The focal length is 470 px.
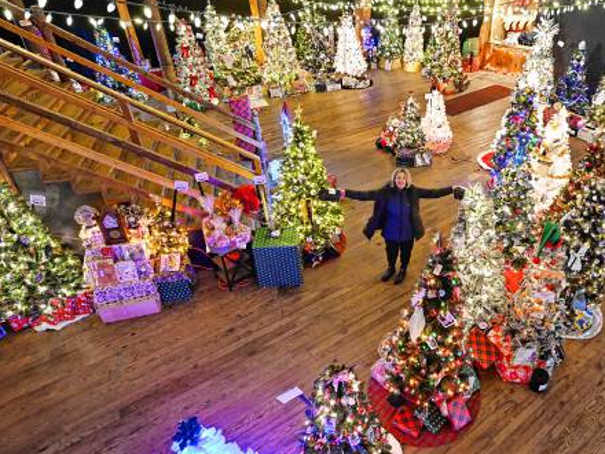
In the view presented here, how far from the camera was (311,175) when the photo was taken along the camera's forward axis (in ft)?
21.2

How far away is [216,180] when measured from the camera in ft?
22.4

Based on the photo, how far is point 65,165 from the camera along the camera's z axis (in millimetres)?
6600

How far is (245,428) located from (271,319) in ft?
5.02

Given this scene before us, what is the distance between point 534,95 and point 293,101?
7335 millimetres

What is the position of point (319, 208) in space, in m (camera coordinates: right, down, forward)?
(0.30, -0.26, 6.82)

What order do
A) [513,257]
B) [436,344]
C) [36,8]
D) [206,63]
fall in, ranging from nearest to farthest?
[436,344] → [513,257] → [36,8] → [206,63]

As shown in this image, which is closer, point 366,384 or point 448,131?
point 366,384

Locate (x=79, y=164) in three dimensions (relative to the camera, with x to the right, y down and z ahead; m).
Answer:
(-2.86, -0.82, 6.98)

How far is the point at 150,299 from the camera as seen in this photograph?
252 inches

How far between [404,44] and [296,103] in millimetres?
4241

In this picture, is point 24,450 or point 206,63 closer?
point 24,450

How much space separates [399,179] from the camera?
5.59m

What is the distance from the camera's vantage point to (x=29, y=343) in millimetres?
6309

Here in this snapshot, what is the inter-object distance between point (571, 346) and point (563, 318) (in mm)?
873

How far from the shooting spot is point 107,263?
6416 millimetres

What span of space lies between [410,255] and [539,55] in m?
6.15

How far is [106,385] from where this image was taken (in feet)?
18.4

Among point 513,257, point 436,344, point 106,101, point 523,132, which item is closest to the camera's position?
point 436,344

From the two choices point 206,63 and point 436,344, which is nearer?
point 436,344

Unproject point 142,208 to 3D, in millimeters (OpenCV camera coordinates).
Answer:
(-2182, -253, 7280)

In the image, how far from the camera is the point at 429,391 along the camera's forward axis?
4.34m

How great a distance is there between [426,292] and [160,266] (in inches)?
156
